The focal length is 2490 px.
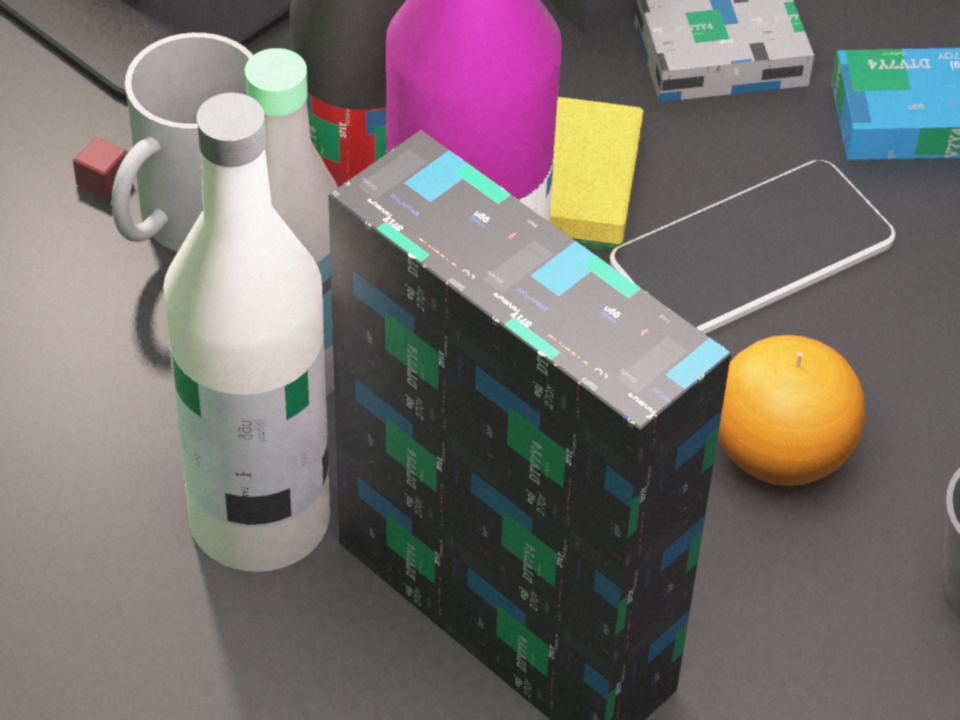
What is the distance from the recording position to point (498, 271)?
1.094 m

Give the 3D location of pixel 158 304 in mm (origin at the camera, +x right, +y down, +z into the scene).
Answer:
(-186, -32, 1436)

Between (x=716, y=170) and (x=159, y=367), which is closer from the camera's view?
(x=159, y=367)

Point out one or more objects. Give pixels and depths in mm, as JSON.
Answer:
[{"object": "box", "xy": [722, 46], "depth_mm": 1545}, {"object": "sponge", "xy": [594, 170], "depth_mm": 1476}]

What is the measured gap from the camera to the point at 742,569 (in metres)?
1.328

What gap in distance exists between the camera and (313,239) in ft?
4.234

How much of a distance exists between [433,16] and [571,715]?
1.158ft

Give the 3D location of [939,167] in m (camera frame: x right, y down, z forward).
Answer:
(0.281, -0.118, 1.522)

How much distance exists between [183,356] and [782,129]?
0.494 metres

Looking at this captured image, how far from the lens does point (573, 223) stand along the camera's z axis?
4.778ft

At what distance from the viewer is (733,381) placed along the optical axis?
4.363ft

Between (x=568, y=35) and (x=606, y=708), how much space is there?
533 mm

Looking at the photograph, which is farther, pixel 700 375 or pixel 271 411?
pixel 271 411

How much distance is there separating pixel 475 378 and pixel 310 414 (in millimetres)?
150

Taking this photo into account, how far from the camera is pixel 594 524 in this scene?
3.659ft

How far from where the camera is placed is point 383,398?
1.196 m

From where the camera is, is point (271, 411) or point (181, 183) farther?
point (181, 183)

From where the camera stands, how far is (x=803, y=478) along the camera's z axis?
133.2 centimetres
